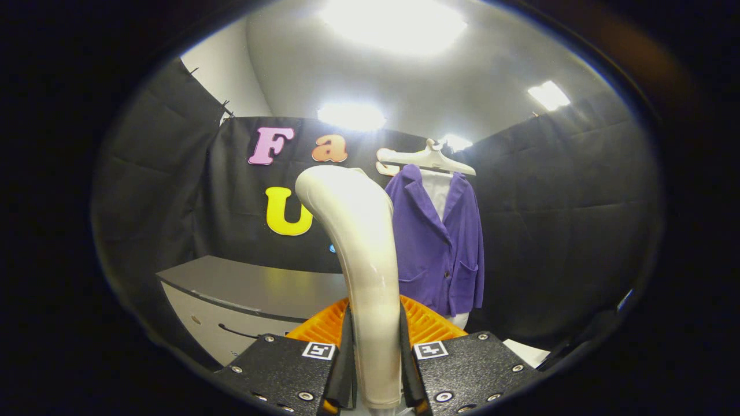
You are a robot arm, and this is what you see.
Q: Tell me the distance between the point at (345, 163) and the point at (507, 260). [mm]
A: approx 1154 mm
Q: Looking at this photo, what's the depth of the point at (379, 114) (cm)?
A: The camera is 288 cm from the point at (379, 114).
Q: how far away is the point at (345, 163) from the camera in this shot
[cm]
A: Maybe 116 cm.
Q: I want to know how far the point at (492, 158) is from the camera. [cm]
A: 105 cm or so.
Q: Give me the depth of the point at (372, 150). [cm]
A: 123 cm from the camera.
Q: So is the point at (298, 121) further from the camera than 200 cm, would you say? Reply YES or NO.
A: NO
